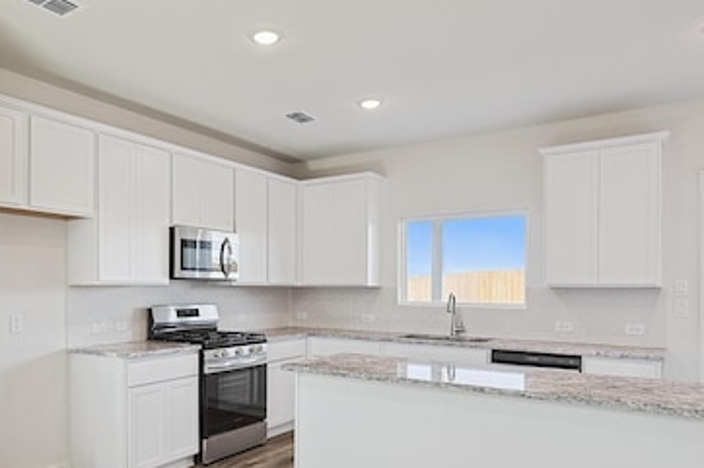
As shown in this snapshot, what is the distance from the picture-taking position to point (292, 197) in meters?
5.82

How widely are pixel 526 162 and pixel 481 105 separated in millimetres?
879

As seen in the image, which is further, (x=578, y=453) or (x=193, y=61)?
(x=193, y=61)

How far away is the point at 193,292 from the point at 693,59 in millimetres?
3845

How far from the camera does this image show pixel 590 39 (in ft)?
11.4

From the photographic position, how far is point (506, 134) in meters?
5.35

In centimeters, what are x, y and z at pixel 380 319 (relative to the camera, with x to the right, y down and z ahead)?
(26, 87, 574)

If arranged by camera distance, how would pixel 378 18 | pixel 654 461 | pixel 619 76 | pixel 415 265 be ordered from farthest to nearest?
pixel 415 265, pixel 619 76, pixel 378 18, pixel 654 461

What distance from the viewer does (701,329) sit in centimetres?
449

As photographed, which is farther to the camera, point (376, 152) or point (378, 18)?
point (376, 152)

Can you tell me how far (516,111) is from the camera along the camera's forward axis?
4789 mm

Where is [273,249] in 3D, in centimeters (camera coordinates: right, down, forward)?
(-78, 16, 547)

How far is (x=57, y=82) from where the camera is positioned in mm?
3757

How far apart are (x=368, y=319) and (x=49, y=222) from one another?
3.22 m

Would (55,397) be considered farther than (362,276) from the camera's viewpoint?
No

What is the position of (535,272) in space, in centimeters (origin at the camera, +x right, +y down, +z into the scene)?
(153, 35, 512)

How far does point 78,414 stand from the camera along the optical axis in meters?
3.63

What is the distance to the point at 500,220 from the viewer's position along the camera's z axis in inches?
212

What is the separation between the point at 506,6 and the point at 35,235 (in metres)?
3.08

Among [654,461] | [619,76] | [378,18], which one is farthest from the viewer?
[619,76]

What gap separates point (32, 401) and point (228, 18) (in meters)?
2.69

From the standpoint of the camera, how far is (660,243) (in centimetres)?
447

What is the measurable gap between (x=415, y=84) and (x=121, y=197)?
2168mm
